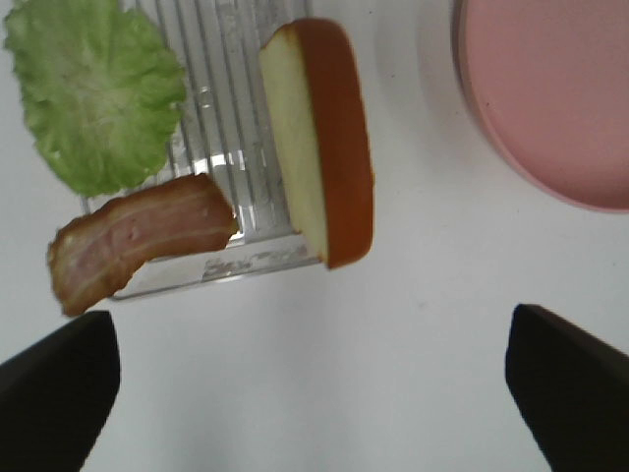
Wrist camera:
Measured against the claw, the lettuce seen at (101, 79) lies left.
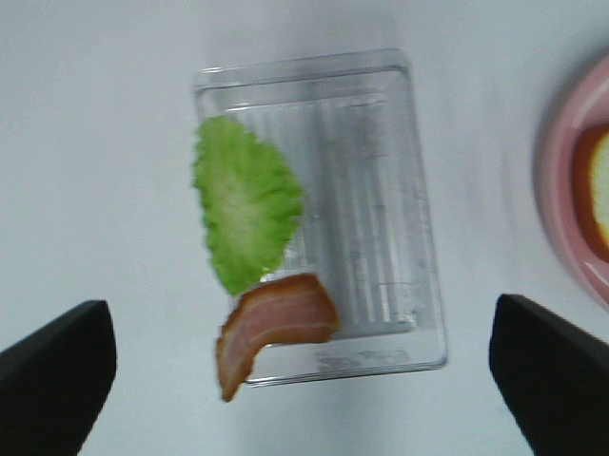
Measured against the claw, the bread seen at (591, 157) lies right.
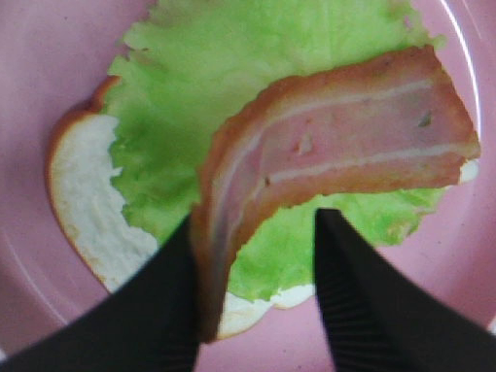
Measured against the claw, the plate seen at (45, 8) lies left.
